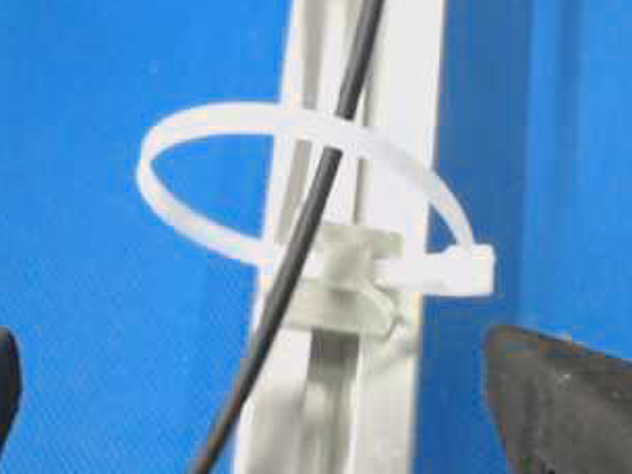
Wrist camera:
camera-to-spot at pixel (568, 104) distance = 28.7 centimetres
camera-to-spot at pixel (117, 307) distance = 25.9 centimetres
the spot at pixel (241, 468) ↔ the spot at pixel (556, 357) distance = 10.0 centimetres
excess range of the spot at pixel (322, 52) relative to the spot at pixel (556, 357) = 13.1 centimetres
foreground pick, the spot at pixel (199, 7) vs the spot at pixel (419, 466) = the spot at pixel (419, 466)
range the spot at pixel (568, 104) to the spot at pixel (419, 466) = 8.8 centimetres
the spot at pixel (117, 307)–the spot at pixel (322, 52) distance = 6.3 centimetres
the spot at pixel (241, 468) distance from viewpoint = 22.1 centimetres
